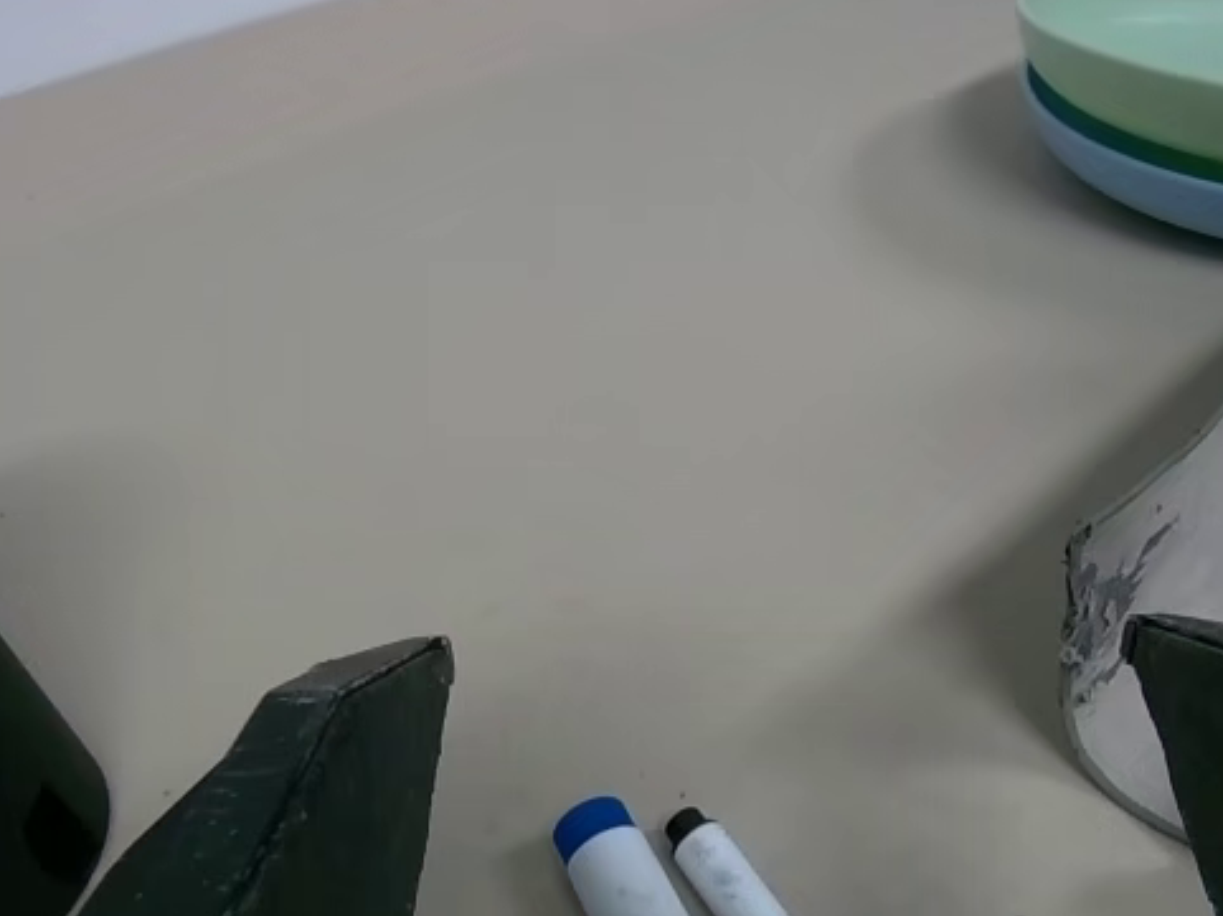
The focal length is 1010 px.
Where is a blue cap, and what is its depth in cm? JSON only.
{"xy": [602, 813], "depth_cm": 14.8}
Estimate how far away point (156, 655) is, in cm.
19.2
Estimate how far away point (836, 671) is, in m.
0.18
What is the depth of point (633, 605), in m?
0.19
